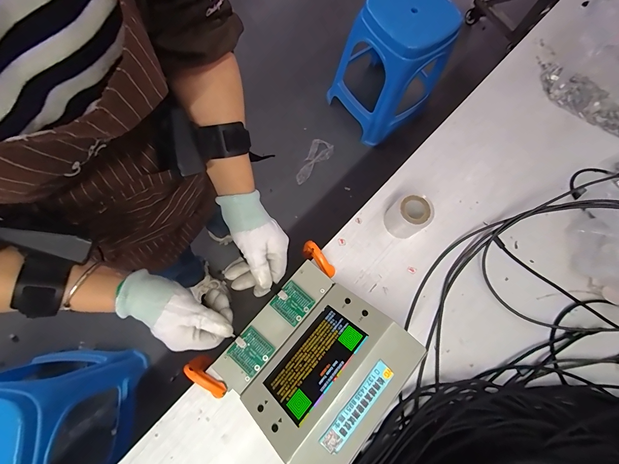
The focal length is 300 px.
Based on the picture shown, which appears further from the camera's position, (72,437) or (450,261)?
(72,437)

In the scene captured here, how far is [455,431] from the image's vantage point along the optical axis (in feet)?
1.097

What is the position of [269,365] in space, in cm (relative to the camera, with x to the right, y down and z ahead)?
(-4.5, 15.2, 34.4)

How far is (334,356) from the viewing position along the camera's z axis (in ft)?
1.060

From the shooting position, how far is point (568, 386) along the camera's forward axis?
387mm

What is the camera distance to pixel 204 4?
26.2cm

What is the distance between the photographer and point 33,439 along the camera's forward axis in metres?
0.611

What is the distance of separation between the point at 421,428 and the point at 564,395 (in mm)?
197

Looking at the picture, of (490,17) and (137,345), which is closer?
(137,345)

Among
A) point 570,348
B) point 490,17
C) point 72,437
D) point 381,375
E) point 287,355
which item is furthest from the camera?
point 490,17

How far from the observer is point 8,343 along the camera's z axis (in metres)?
0.998

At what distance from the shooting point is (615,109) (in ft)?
1.665

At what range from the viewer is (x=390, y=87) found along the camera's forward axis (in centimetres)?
109.0

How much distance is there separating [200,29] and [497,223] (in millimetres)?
429

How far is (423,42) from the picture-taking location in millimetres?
973

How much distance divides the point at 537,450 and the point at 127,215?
56.8 centimetres

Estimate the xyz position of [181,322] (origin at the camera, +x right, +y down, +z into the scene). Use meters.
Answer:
(-0.135, 0.097, 0.322)

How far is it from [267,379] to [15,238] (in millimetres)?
270

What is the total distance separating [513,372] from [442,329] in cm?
10.0

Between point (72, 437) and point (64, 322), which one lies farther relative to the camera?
point (64, 322)

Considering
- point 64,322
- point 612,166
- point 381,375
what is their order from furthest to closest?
point 64,322 > point 612,166 > point 381,375

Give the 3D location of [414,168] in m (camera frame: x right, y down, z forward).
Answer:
(0.165, -0.099, 0.476)

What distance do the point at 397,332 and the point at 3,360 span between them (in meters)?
1.307
